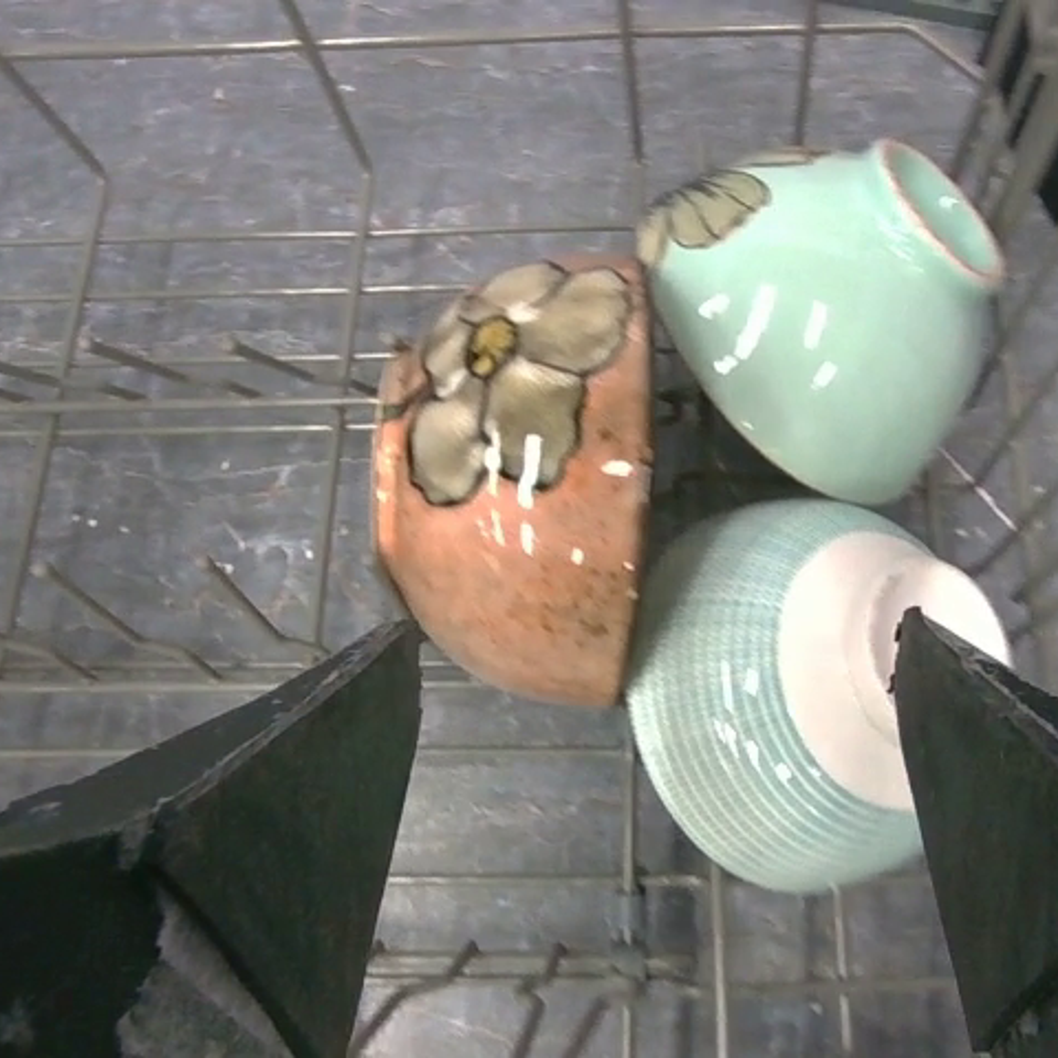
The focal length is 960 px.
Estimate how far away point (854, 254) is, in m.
0.249
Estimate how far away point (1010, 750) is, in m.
0.100
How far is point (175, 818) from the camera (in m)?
0.075
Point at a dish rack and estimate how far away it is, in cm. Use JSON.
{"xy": [137, 210], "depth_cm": 41.6}
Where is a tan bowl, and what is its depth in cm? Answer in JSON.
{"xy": [512, 430], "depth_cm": 21.6}
